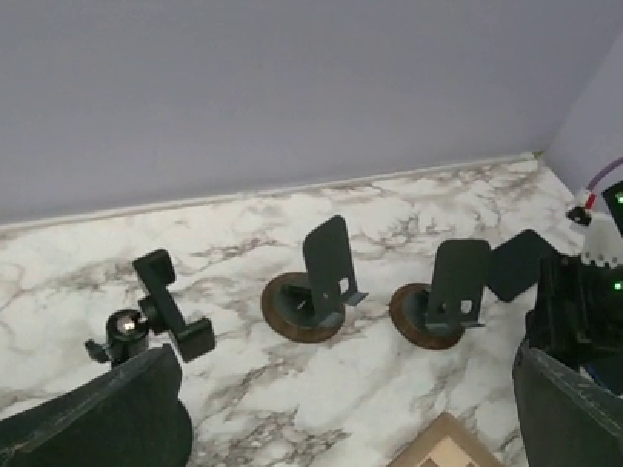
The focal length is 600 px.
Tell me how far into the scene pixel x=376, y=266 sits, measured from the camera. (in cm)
It's roughly 73.8 cm from the lens.
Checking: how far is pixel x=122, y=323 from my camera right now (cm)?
Its depth is about 40.0 cm.
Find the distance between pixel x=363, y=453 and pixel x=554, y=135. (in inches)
~27.3 in
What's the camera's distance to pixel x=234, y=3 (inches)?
I'd say 23.3 in.
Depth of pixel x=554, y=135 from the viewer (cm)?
Pixel x=554, y=135 sits about 101.0 cm away.
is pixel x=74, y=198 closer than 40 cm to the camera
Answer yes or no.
no
